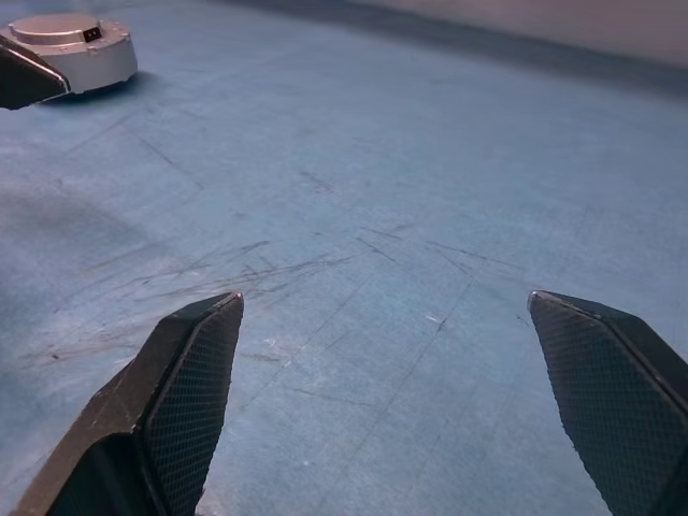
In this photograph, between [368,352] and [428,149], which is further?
[428,149]

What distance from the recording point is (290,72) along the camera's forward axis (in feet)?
1.226

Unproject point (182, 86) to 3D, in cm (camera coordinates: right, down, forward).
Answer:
(-12.6, -14.0, 34.2)

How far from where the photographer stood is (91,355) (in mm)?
152

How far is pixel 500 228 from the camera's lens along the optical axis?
0.217m

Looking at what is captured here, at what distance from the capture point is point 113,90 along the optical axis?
1.081 feet

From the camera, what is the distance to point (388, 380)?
5.90 inches

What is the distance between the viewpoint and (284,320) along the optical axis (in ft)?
0.548

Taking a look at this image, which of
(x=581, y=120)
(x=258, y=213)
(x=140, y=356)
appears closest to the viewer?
(x=140, y=356)

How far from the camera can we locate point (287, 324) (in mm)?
166

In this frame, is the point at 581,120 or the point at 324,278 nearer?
the point at 324,278

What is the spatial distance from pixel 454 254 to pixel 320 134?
136 mm

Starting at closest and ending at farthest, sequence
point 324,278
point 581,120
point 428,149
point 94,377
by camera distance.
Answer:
1. point 94,377
2. point 324,278
3. point 428,149
4. point 581,120

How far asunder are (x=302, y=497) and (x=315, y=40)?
445 millimetres

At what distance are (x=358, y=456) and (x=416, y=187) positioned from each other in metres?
0.156

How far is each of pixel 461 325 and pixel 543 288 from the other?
0.047 meters

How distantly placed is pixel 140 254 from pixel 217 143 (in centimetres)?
10.8

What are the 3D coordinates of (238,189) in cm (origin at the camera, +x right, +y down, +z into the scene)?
(-5.5, -3.9, 23.4)

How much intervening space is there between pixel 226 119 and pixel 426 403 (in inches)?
9.46

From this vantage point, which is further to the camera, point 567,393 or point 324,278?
point 324,278

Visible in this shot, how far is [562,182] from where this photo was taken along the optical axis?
0.835 feet

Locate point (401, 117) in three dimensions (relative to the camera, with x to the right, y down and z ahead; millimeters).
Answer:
(46, -105, 313)

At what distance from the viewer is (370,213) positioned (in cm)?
22.2
